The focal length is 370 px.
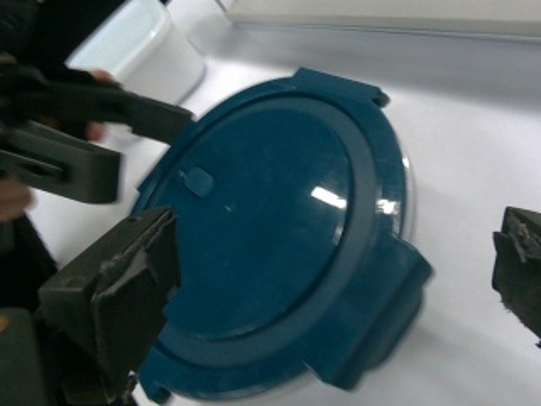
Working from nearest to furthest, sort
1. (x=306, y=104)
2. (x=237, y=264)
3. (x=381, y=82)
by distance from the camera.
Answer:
(x=237, y=264)
(x=306, y=104)
(x=381, y=82)

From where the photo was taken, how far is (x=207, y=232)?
162 millimetres

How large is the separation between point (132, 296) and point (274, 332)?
64mm

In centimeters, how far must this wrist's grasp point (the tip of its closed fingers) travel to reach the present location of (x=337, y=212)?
2.0

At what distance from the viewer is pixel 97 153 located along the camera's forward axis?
14.4cm

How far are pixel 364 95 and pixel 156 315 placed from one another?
11.7 cm

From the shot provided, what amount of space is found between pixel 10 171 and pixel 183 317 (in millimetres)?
86

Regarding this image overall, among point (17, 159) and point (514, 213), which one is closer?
point (514, 213)

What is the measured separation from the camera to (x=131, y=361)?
71mm

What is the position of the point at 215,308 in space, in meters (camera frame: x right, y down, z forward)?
(-0.020, 0.040, 0.141)

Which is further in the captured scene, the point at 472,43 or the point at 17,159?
the point at 472,43

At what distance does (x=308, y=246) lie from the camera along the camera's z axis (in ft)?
0.428

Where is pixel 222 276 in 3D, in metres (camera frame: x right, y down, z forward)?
(-0.018, 0.029, 0.146)

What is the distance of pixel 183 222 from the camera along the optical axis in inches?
6.85

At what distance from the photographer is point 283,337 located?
0.122 meters

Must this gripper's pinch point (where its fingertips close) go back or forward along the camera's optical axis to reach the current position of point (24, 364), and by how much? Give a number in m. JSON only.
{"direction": "back", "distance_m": 0.055}

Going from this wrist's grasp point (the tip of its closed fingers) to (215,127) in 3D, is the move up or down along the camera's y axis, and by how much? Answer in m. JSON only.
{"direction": "up", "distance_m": 0.046}

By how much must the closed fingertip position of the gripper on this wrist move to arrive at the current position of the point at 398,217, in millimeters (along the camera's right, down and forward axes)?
(23, -2, 7)

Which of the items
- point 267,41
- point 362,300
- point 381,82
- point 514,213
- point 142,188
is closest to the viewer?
point 514,213

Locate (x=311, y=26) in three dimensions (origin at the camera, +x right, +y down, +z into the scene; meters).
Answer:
(0.035, -0.146, 0.302)

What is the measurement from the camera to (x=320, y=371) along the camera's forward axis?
11.1cm

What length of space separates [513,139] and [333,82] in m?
0.098

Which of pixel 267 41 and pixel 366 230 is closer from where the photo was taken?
pixel 366 230

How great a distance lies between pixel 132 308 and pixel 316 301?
0.065 meters

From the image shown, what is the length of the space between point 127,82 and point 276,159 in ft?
0.751

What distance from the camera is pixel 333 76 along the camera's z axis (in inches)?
6.57

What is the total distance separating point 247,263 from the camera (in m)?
0.142
